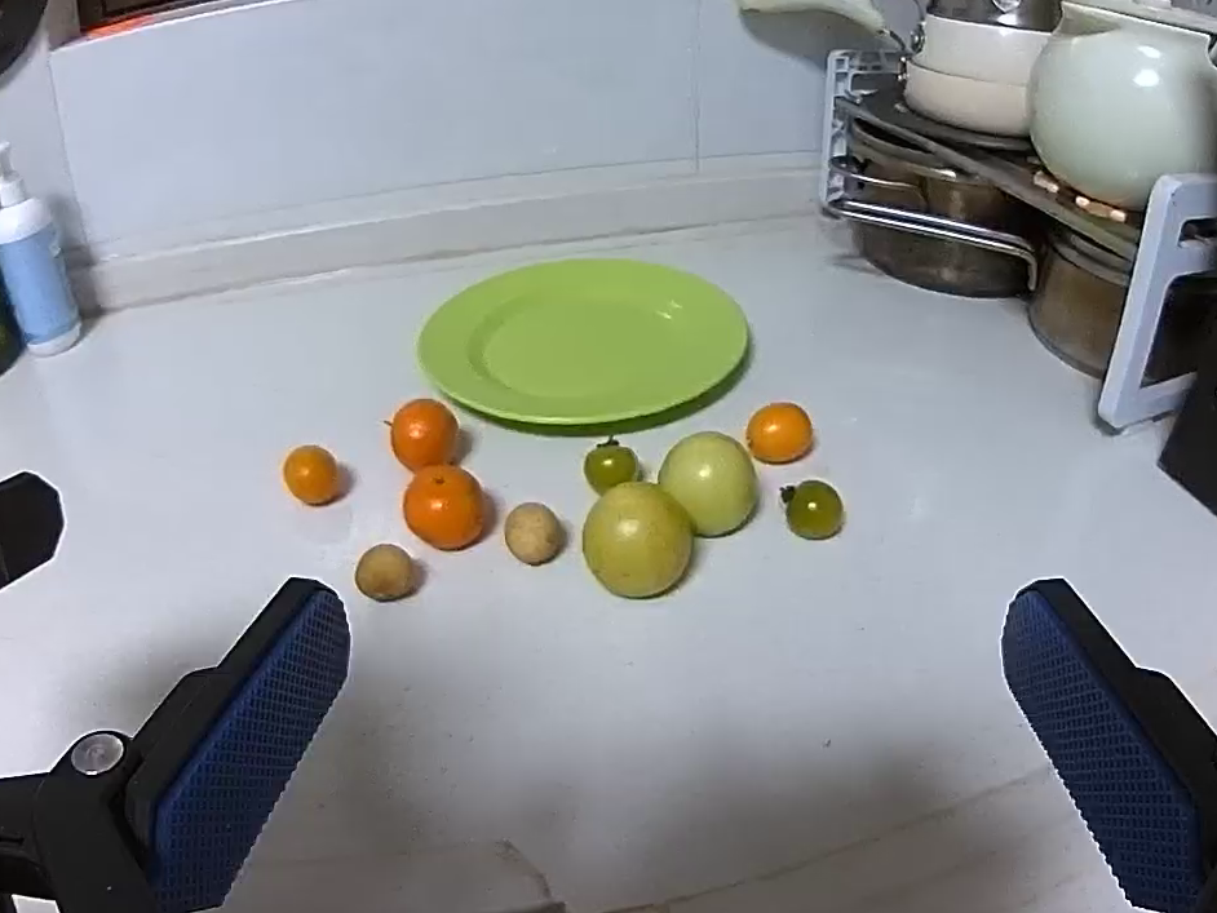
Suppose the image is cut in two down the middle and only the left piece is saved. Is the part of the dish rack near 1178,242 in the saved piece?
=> no
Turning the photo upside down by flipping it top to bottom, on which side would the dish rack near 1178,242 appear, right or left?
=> right
